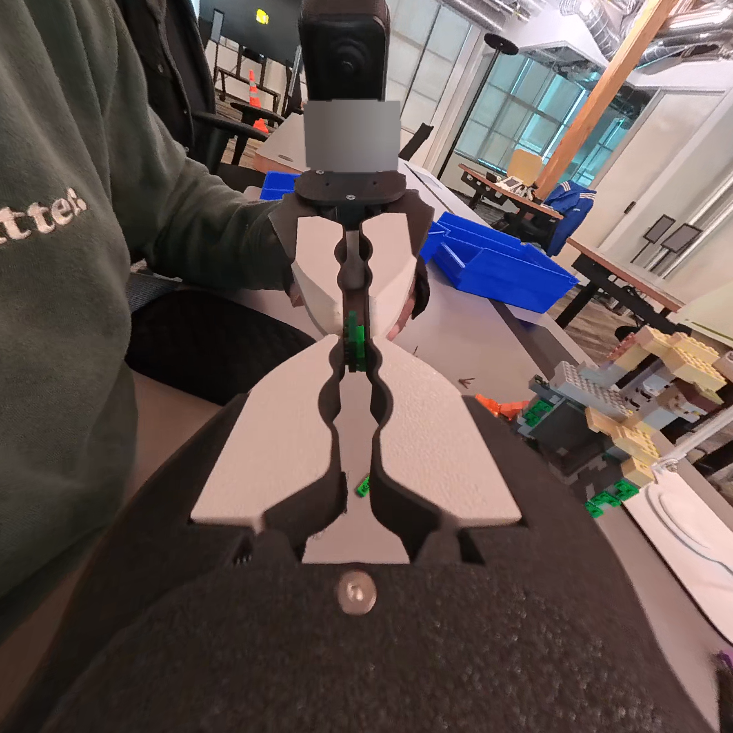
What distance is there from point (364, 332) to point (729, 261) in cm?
575.5

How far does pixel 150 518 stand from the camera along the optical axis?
6.2 centimetres

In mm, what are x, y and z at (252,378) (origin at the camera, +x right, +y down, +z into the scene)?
(-100, 10, 283)

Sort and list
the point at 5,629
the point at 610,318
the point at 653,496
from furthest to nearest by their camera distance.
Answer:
the point at 610,318
the point at 653,496
the point at 5,629

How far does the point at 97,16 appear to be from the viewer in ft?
0.637

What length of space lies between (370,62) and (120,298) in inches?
8.10

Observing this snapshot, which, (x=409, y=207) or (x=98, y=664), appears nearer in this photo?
(x=98, y=664)

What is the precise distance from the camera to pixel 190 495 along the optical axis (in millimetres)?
67

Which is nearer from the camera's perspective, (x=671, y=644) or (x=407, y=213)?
(x=407, y=213)

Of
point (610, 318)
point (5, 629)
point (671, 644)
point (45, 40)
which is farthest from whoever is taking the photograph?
point (610, 318)

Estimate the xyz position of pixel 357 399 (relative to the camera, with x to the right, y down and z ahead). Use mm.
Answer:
(-10, 34, 343)

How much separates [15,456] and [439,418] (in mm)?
178

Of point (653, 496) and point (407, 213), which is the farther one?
point (653, 496)

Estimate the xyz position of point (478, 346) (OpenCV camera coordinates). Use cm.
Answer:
(18.3, -3.4, 54.8)

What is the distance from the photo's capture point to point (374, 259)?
16.8 centimetres

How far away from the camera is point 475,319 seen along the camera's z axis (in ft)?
2.066

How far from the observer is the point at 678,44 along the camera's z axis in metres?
3.427

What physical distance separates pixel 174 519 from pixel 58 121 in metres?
0.218

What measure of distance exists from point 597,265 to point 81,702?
2.580 metres

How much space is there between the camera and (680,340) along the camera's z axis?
299mm

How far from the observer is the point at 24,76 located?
14.1cm

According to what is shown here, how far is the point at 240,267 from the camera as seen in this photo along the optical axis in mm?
330

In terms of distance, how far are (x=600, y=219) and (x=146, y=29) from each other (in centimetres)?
569.2
